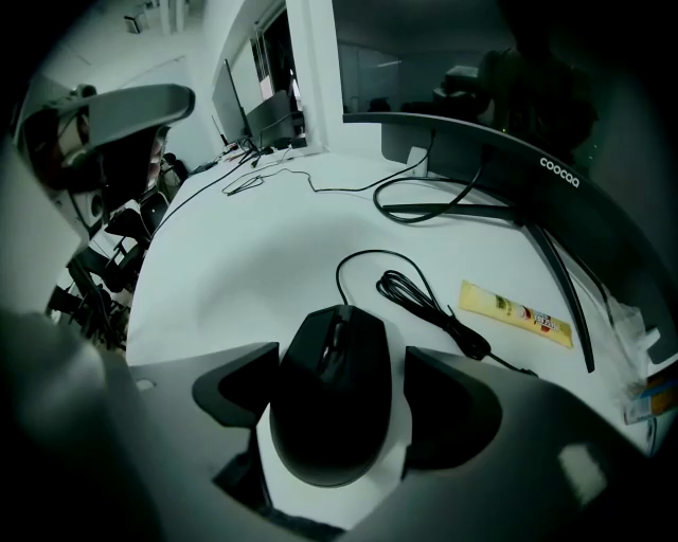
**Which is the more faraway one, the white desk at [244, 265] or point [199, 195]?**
Of the white desk at [244, 265] and point [199, 195], the more remote from the camera is point [199, 195].

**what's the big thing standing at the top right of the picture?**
a coocaa monitor

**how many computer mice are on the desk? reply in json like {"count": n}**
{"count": 1}

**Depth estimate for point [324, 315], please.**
The photo places point [324, 315] at a depth of 4.6 in.

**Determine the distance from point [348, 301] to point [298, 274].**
Taking depth into account, point [348, 301] and point [298, 274] are 2.2 in apart.

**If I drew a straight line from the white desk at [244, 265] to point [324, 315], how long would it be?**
Taking depth into account, the white desk at [244, 265] and point [324, 315] are 4.7 in apart.

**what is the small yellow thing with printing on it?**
a yellow tube or packet

